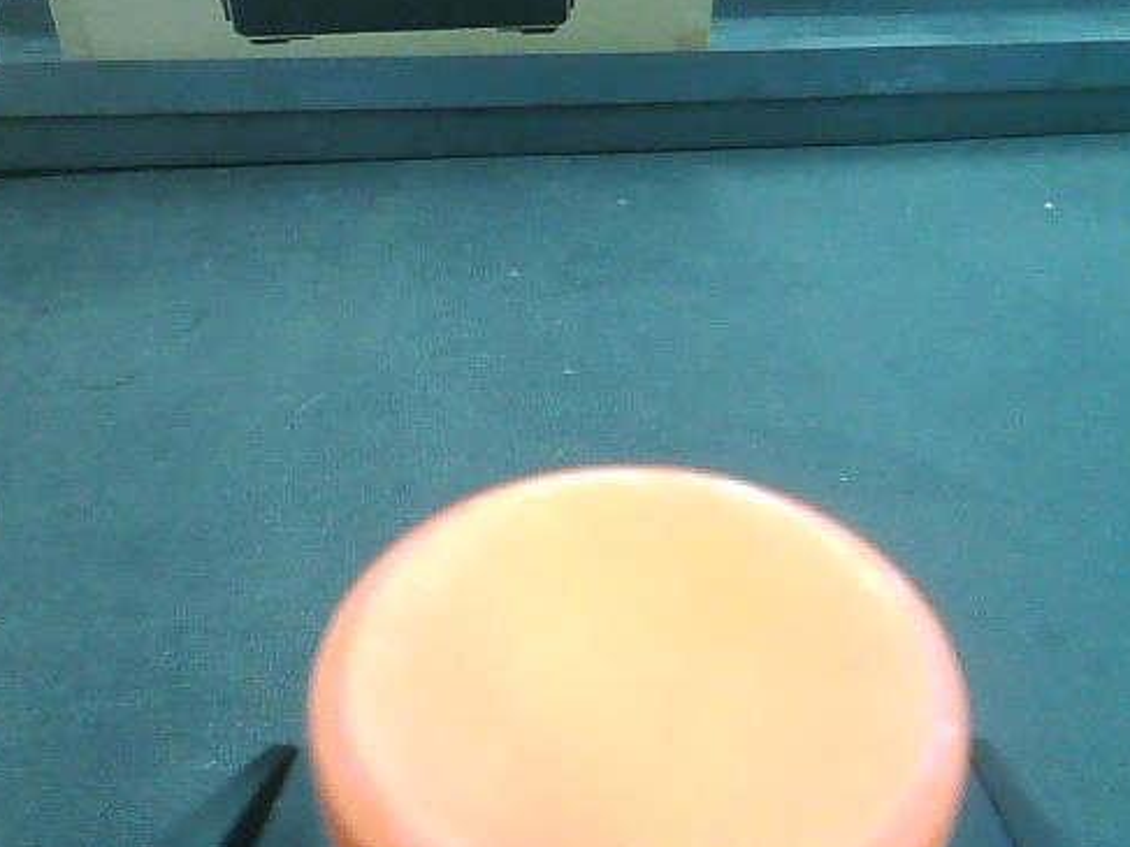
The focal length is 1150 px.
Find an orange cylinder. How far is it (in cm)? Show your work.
Position in the image: (639, 713)
Edge pixels: (321, 783), (961, 783)
Span in pixels = 961 - 321 = 640 px
True span ≈ 4.4 cm
Distance = focal length * true span / span in pixels = 1150 * 4.4 / 640 = 7.9 cm
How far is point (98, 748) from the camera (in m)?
0.461
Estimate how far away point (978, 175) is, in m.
0.883
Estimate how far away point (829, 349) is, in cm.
70.1
